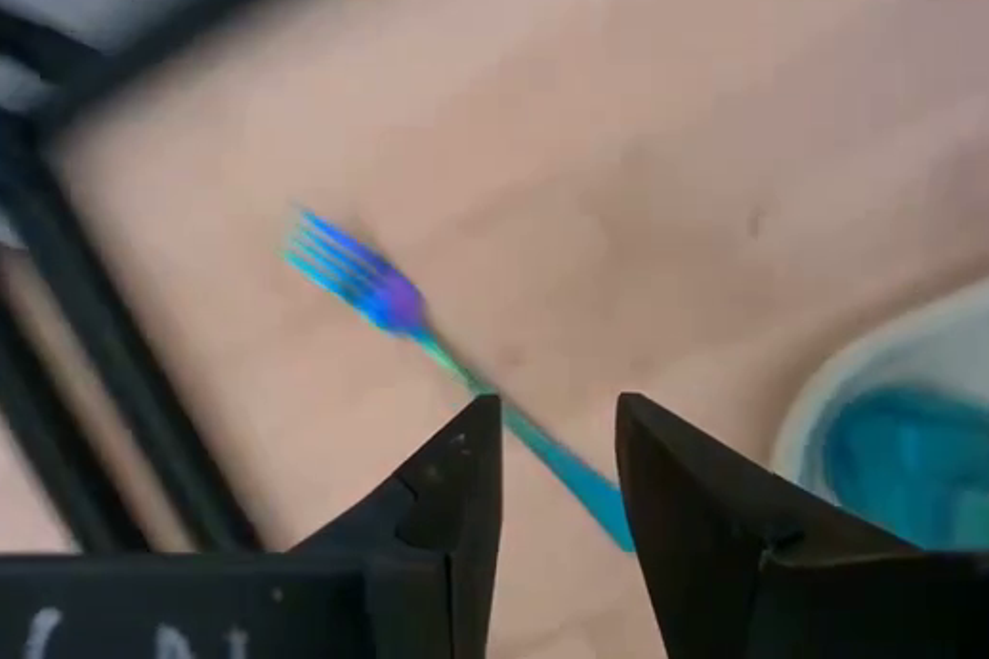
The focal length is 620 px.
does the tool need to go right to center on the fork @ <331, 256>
nope

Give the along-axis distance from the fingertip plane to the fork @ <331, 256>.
0.144 m

